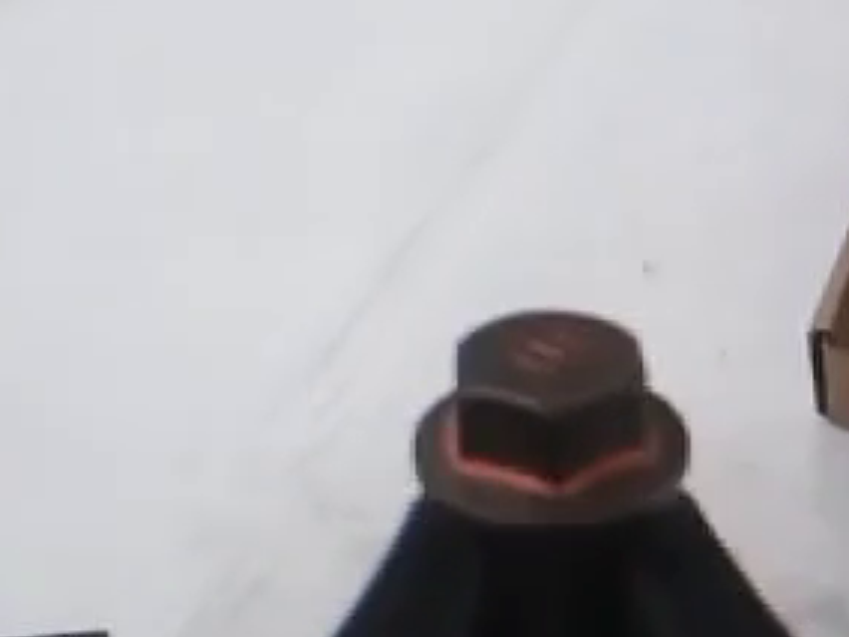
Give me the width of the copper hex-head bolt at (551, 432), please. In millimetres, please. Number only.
19

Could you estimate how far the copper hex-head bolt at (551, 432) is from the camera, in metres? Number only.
0.104

